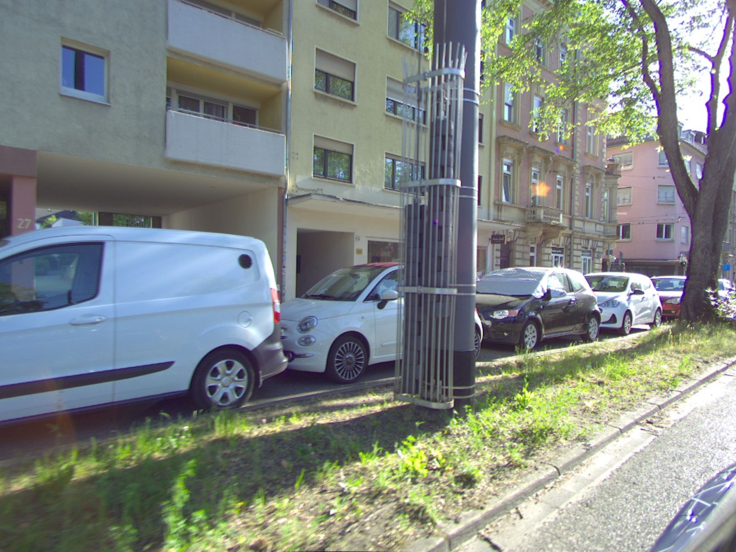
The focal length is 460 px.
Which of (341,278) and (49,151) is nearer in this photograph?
(341,278)

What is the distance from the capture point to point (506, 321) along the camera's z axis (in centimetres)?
802

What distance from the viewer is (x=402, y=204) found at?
164 inches

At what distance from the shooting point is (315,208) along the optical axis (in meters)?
14.9

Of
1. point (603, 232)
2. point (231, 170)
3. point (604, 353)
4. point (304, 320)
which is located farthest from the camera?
point (603, 232)

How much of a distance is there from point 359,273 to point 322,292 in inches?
25.6

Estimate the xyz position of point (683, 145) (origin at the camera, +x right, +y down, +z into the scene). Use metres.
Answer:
(7.55, -3.02, 11.46)

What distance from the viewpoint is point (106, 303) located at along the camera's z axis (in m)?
3.57

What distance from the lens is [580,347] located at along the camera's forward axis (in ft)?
26.9

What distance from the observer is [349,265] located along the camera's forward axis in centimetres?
681

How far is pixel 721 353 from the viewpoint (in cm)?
821

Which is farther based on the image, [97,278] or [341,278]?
[341,278]

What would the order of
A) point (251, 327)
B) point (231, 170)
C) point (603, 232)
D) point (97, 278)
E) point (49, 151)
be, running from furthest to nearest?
1. point (603, 232)
2. point (231, 170)
3. point (49, 151)
4. point (251, 327)
5. point (97, 278)

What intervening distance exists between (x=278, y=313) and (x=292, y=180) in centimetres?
999

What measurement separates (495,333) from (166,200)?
15.0 m

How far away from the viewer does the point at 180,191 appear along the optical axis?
51.3ft

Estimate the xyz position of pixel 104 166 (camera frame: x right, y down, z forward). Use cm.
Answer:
(-695, -279, 1159)

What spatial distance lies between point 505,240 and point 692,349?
13176 mm

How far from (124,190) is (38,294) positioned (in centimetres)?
1401

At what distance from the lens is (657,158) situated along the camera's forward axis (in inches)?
1599

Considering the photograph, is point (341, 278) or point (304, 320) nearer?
point (304, 320)

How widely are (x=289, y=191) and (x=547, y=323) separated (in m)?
8.71

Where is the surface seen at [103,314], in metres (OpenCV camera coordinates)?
(-2.12, 0.30, 3.53)
